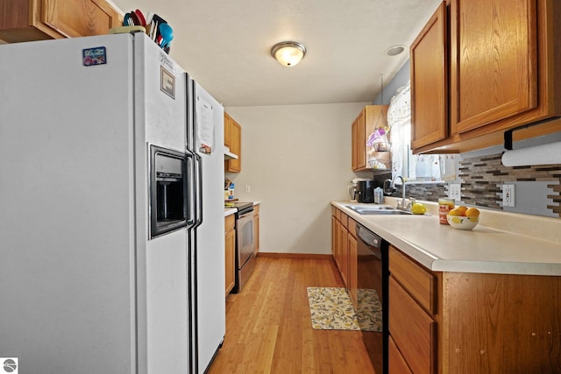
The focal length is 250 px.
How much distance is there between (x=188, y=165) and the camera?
1252 mm

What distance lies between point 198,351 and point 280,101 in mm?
3348

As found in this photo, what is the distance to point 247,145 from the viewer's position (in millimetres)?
4090

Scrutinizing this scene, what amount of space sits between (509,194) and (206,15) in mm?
2255

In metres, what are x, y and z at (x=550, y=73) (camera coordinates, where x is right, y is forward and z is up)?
(0.83, 0.77, 0.35)

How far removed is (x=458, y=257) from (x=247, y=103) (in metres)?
3.70

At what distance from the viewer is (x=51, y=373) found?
1.00 m

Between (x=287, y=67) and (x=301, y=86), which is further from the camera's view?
(x=301, y=86)

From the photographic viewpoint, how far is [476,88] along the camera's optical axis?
1.08m

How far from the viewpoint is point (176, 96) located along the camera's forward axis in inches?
46.0

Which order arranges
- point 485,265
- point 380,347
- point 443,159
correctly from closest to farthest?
point 485,265
point 380,347
point 443,159

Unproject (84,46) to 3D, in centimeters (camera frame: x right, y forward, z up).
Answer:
(-76, 97, 54)

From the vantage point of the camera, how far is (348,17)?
1.93m

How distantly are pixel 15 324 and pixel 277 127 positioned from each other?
3530 mm

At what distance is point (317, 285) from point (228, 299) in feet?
3.28

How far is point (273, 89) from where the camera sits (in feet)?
11.1

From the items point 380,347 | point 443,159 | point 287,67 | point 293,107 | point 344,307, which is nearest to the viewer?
point 380,347

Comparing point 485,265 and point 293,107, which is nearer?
point 485,265

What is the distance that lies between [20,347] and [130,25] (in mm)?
1434

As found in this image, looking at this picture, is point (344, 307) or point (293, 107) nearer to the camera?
point (344, 307)

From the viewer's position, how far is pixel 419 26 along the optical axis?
6.70 ft

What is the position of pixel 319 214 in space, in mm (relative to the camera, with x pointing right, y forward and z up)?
(617, 3965, -430)

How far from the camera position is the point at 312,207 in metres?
3.97
